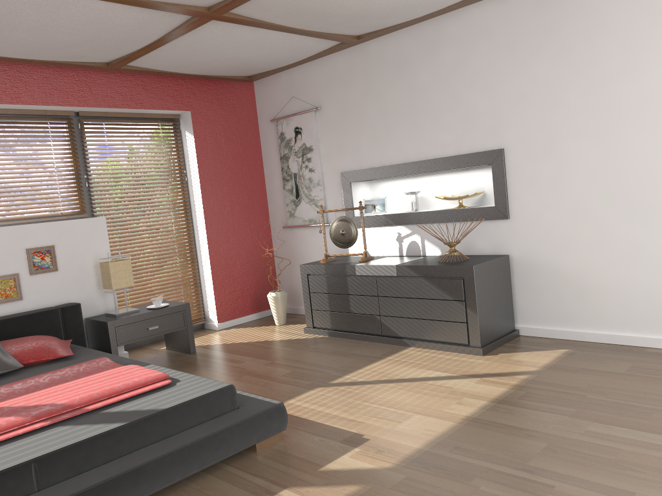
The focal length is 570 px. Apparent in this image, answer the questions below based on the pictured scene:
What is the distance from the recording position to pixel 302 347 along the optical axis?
4556mm

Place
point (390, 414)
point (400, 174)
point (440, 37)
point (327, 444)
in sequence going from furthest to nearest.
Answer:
point (400, 174), point (440, 37), point (390, 414), point (327, 444)

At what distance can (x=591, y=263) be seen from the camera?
381cm

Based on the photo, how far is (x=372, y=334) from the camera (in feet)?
14.8

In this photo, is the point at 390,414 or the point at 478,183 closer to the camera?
the point at 390,414

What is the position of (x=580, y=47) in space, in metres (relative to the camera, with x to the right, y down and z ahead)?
(1.60, -1.28, 3.67)

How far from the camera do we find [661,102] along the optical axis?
340 cm

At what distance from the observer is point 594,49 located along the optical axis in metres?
3.61

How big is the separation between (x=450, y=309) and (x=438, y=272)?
0.87 feet

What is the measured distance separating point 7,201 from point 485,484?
400 centimetres

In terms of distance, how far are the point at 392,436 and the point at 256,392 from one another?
1.14 m

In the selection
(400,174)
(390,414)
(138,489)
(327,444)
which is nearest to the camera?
(138,489)

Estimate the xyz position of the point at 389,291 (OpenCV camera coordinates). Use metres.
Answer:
(0.44, 0.33, 4.31)

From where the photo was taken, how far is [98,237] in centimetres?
463

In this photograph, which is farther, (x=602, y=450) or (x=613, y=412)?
(x=613, y=412)

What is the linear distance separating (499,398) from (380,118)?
2665 millimetres

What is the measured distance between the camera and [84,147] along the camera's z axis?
4.87 metres

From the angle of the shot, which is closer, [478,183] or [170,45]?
[170,45]

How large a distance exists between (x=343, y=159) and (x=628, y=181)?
241 cm

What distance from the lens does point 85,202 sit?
487cm

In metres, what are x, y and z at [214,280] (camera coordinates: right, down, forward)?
(-1.13, 0.32, 5.53)

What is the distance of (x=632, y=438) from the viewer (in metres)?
2.43

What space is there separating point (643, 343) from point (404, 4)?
2636mm
